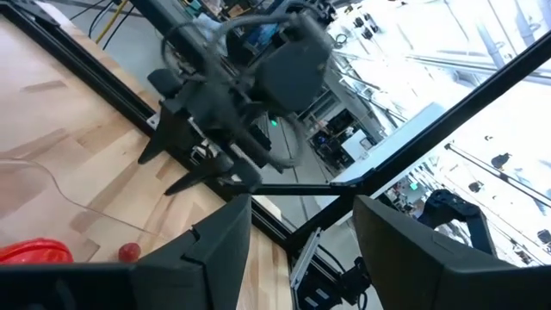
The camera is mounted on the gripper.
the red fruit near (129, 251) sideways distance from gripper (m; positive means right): -0.19
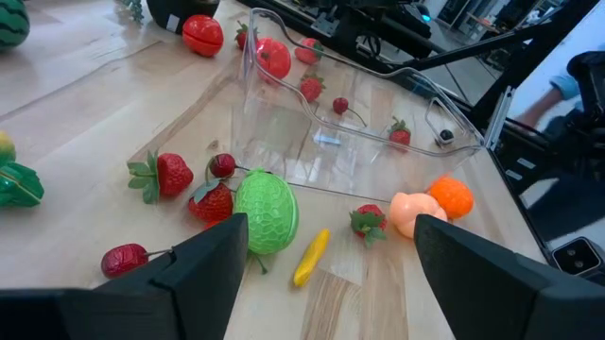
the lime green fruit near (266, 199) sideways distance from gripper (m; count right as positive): -0.04
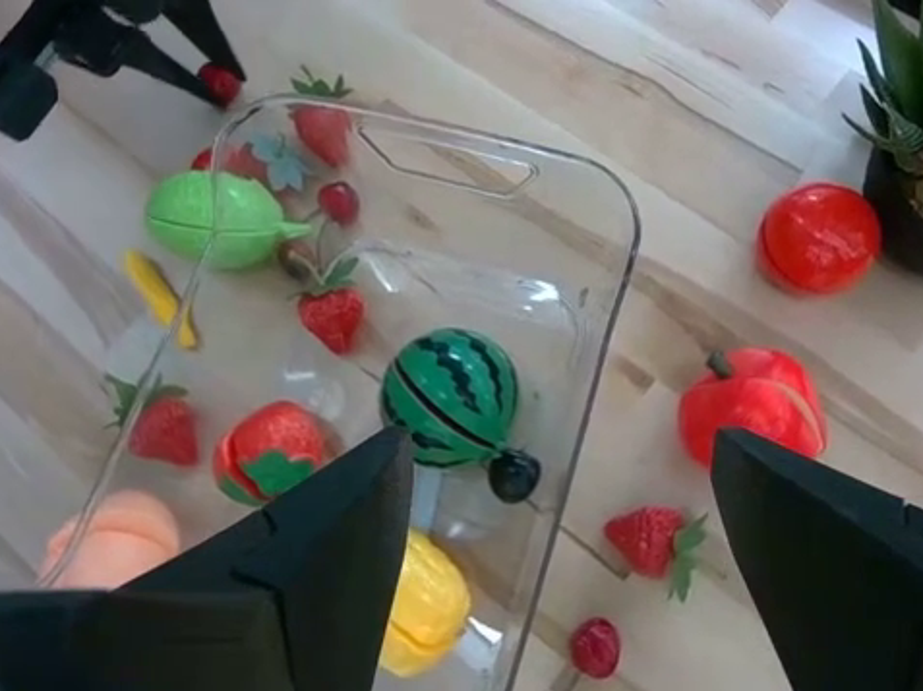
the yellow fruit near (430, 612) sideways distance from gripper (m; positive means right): -0.05
